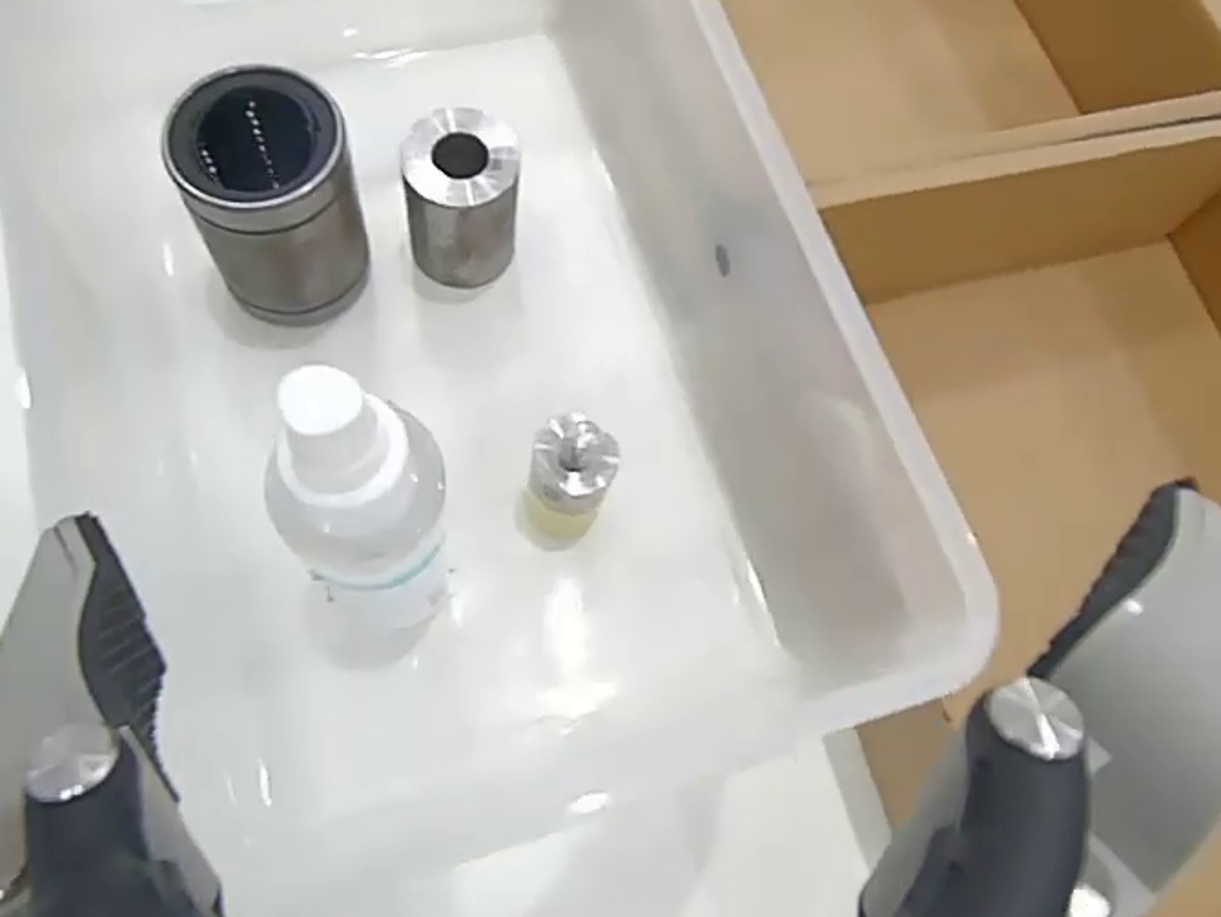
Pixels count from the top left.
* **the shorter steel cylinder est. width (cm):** 3.5
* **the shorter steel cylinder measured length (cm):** 6.1
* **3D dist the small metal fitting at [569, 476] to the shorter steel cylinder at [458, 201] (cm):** 9.5
